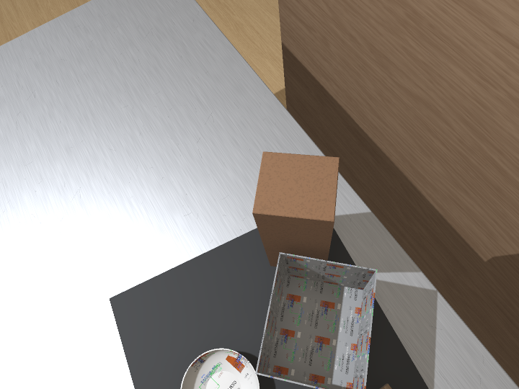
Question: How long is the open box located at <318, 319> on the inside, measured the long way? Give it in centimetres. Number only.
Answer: 14.3

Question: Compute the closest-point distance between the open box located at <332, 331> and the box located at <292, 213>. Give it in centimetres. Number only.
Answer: 1.0

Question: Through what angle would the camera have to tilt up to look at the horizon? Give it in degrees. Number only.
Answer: 65

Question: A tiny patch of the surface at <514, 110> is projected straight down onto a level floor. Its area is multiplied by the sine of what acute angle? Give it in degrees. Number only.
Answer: 0

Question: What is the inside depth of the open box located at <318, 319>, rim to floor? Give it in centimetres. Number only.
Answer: 12.4

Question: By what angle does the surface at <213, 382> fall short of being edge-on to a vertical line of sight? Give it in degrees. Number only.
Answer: 90

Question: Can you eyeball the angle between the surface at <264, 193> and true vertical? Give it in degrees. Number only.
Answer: 90

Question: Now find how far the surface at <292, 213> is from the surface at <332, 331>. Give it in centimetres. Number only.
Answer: 25.3

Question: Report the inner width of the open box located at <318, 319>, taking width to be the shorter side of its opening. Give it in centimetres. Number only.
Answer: 12.0

